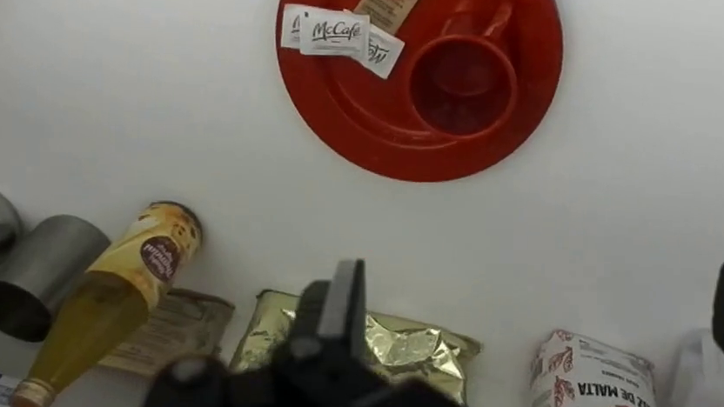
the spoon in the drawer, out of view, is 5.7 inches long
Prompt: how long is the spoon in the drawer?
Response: 5.7 inches

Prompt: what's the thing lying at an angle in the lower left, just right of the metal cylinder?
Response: a bottle of yellowish liquid

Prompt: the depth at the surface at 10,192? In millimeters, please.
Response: 821 millimetres

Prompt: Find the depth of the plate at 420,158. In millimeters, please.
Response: 639 millimetres

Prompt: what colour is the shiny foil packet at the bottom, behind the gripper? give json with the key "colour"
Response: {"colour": "gold"}

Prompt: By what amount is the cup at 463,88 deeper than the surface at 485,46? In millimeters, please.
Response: 100 millimetres

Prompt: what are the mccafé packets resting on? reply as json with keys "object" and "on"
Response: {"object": "mccafé packets", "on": "round plate"}

